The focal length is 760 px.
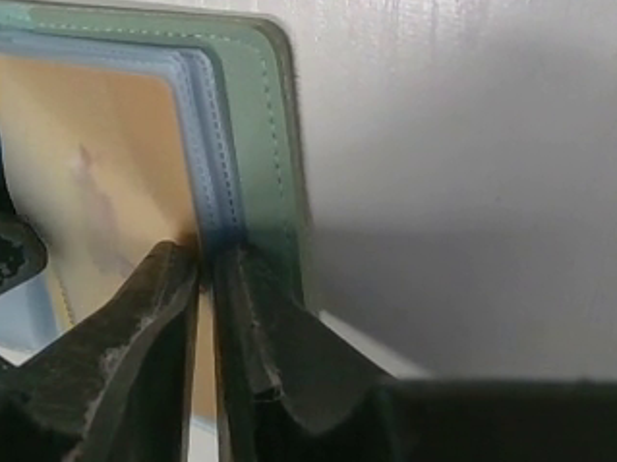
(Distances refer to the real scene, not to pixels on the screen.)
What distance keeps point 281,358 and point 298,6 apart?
56 mm

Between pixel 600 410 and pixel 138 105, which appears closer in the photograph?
pixel 600 410

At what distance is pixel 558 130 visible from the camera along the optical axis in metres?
0.104

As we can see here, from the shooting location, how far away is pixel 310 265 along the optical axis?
0.142 metres

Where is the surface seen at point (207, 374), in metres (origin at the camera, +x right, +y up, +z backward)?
(-0.023, -0.032, -0.174)

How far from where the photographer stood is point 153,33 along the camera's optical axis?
0.430 feet

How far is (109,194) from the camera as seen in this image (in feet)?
0.511

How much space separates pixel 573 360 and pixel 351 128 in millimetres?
49

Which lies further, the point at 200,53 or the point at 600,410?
the point at 200,53

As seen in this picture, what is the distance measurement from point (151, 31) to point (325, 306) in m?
0.060

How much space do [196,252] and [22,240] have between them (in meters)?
0.046

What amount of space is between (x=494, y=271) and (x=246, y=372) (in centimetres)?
5.2

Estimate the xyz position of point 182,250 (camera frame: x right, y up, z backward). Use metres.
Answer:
(-0.022, -0.003, -0.133)

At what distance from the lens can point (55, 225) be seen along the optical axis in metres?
0.172

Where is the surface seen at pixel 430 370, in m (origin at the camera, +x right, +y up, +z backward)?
(0.021, -0.025, -0.141)

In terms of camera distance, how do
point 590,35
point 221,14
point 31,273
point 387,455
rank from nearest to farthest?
point 387,455 < point 590,35 < point 221,14 < point 31,273

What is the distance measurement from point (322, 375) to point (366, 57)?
5.2 centimetres

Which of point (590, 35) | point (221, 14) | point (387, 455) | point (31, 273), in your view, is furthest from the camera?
point (31, 273)

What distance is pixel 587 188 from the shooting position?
0.106 metres

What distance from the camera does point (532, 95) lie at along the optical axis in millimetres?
103

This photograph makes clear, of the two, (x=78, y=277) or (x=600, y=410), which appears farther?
(x=78, y=277)

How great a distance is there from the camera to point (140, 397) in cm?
7.4

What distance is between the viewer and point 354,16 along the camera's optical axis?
0.363 feet
